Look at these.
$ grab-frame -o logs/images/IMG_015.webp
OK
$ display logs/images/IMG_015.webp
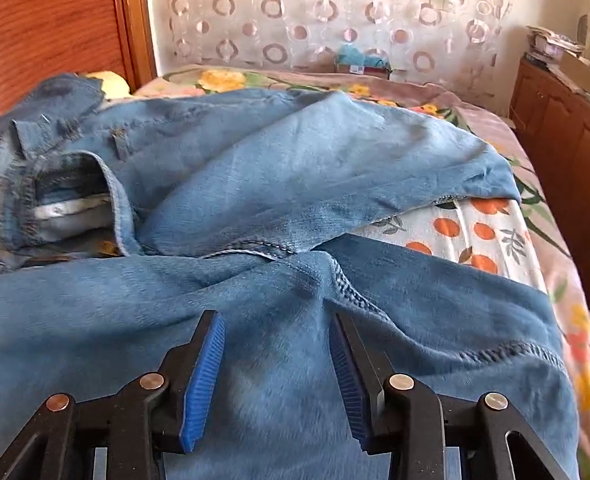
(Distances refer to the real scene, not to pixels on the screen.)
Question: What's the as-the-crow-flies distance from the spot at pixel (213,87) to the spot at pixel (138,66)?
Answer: 368 mm.

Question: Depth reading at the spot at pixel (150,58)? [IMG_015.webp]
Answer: 1852 mm.

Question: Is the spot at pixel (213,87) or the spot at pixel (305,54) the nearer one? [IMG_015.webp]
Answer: The spot at pixel (213,87).

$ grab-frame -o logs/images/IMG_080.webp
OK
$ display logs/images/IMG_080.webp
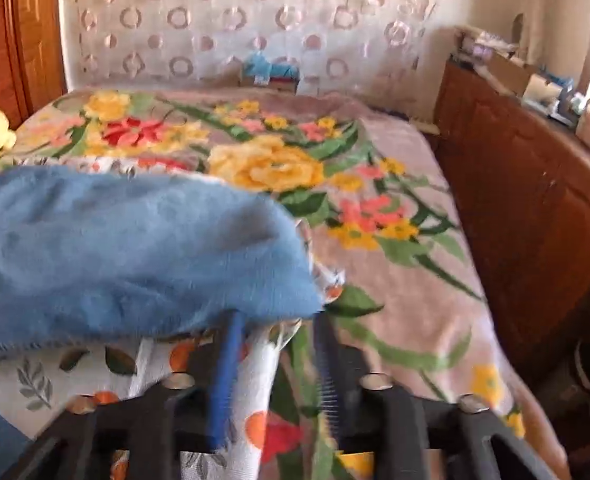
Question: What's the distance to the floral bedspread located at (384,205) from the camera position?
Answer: 752 mm.

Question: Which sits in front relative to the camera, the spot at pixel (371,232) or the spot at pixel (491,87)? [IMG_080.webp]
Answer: The spot at pixel (371,232).

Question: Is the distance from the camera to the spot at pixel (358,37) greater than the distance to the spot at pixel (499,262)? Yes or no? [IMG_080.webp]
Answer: Yes.

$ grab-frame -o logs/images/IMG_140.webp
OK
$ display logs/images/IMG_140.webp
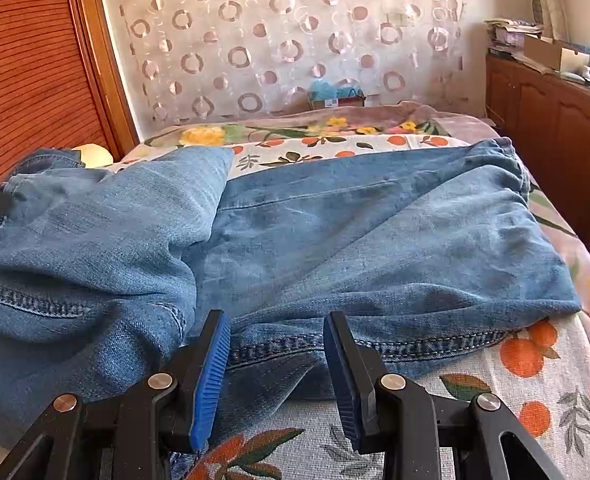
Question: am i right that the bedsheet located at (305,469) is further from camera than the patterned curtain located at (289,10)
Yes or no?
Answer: No.

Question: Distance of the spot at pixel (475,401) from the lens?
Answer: 63 mm.

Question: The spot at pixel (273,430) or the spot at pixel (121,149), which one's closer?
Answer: The spot at pixel (273,430).

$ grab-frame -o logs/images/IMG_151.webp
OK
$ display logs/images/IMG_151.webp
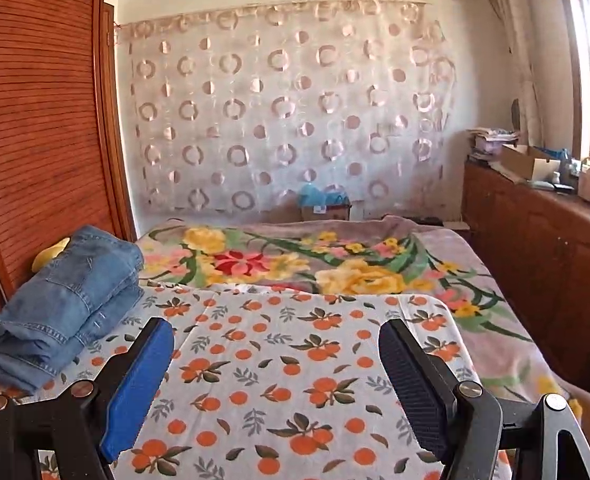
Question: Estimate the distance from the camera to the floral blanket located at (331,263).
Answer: 1218 mm.

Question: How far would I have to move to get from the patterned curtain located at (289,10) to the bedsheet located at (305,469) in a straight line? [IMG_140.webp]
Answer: 1989 mm.

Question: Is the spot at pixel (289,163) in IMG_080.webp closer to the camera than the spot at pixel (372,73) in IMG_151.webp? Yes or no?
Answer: Yes.

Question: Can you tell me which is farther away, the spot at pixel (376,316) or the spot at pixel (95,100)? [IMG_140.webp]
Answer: The spot at pixel (95,100).

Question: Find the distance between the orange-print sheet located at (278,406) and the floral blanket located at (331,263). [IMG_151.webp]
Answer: 876 mm.

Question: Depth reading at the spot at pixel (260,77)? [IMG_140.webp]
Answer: 1799 mm.

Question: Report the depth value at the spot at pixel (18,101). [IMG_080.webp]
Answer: 832 mm.

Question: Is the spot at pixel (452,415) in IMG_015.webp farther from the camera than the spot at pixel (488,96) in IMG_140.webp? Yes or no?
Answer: No.

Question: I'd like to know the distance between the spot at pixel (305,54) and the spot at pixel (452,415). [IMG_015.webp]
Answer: 2019 mm.

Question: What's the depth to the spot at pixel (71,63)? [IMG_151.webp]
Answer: 840 mm.

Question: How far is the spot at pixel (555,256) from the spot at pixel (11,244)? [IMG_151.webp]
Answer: 1967 mm.

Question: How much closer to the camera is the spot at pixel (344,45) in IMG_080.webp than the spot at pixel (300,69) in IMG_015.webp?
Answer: 281 mm.

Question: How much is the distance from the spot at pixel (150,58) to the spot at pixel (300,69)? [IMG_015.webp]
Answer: 1023 mm.

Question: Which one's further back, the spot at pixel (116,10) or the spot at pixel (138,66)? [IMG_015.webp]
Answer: The spot at pixel (138,66).

